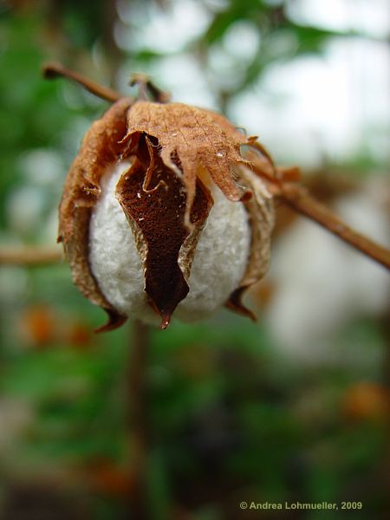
> Would a 0.6 inches slot accommodate the fluffy white fiber at (205, 265) widthwise? Reply YES or NO.
NO
> Let me know the depth of the fluffy white fiber at (205, 265).
7 inches
